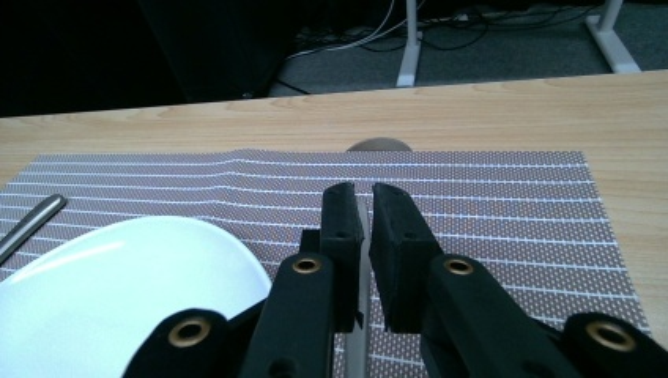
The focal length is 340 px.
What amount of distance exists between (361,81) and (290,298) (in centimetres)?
151.4

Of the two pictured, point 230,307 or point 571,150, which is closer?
point 230,307

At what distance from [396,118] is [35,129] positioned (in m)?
0.390

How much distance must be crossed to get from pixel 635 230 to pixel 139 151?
341 millimetres

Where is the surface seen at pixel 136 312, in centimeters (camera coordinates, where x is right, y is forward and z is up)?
(-10.4, 17.9, -6.5)

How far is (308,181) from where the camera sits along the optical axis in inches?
8.81

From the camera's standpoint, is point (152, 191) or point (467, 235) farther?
point (152, 191)

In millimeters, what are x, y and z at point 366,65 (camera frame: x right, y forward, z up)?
(156, 1574, 576)

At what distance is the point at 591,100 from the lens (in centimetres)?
22.1

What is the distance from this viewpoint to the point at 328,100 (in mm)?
287

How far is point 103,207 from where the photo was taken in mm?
253

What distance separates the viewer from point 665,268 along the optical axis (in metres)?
0.144

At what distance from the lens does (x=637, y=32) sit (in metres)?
1.298

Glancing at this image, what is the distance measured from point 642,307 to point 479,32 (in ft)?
5.537

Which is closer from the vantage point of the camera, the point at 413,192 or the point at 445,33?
the point at 413,192

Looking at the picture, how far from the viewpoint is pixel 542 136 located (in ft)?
0.686

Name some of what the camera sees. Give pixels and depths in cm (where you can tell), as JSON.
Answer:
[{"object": "thin utensil handle", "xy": [364, 273]}, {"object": "silver knife", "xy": [29, 221], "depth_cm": 25.1}, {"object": "round white plate", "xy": [118, 301], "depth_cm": 18.6}]

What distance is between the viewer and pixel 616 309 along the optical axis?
136 millimetres
